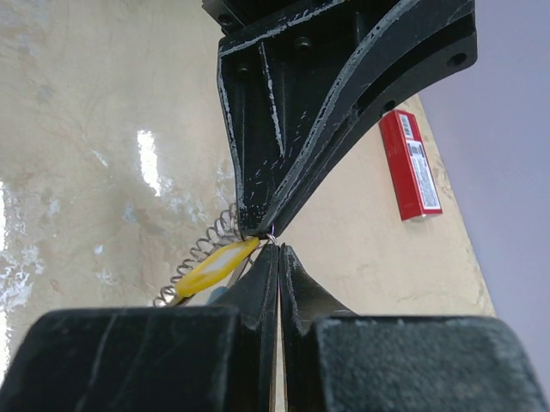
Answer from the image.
Input: what is distance of the spot at (x=189, y=372) to the camera
I need it in centimetres.
Output: 3
Input: More than 130 cm between the camera and the spot at (x=511, y=187)? (yes/no)
Output: no
Input: Camera-to-spot at (x=199, y=21) range? I need it in centimetres.
Output: 49
Input: The spot at (x=131, y=305) — depth? I need it in centimetres.
Output: 34
Input: distance from camera to the spot at (x=495, y=269)? I need it in centimetres.
Output: 58
Input: quick check: the spot at (x=434, y=215) or the spot at (x=133, y=39) closer to cam?
Output: spot at (x=133, y=39)
